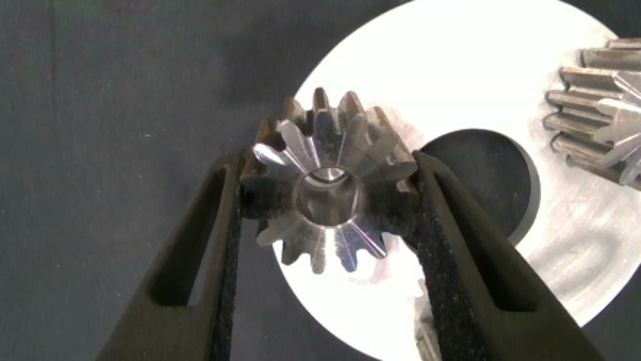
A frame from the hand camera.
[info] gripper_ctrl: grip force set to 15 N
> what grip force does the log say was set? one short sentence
the grip force was set to 15 N.
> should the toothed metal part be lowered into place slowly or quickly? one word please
slowly
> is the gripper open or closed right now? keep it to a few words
closed around a gear
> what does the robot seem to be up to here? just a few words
handling or assembling metal gears
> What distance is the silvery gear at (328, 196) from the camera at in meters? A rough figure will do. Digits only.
0.12
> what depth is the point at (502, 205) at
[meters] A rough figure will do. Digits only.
0.17
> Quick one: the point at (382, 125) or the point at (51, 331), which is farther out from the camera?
point at (51, 331)
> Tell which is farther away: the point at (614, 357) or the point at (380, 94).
point at (614, 357)
